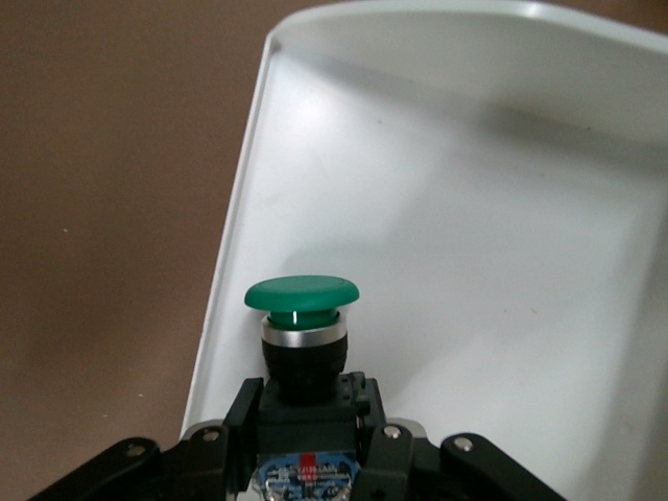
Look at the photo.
the green button overall length (centimeters): 3.4
the green button camera distance (centimeters): 12.7
